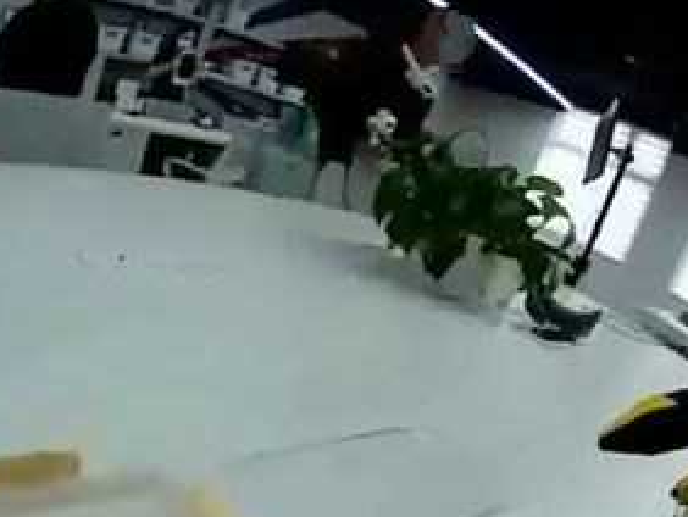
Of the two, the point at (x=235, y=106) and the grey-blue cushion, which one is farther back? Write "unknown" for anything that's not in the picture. unknown
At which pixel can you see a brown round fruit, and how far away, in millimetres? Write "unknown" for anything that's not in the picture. unknown
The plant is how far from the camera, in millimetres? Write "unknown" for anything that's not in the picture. 850 mm.
